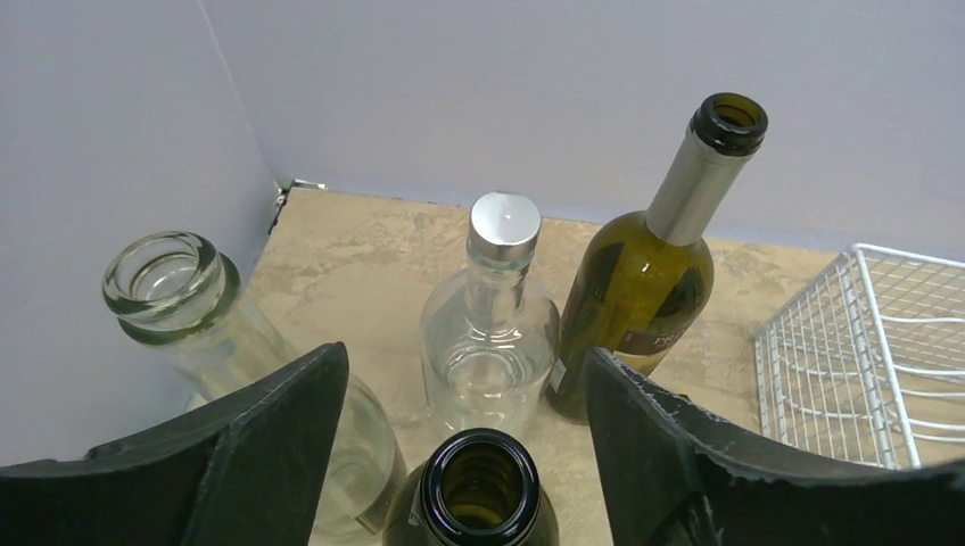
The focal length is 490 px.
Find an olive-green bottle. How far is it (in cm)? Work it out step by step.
Pixel: (653, 262)
Edges: (611, 221), (709, 297)
Apparent span = sqrt((709 - 611)^2 + (297 - 221)^2) = 124 px
Real span ≈ 6.8 cm
Distance from the camera = focal length * real span / apparent span = 490 * 6.8 / 124 = 26.9 cm
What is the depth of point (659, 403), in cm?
9.6
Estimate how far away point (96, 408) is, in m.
0.339
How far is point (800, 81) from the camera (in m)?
0.395
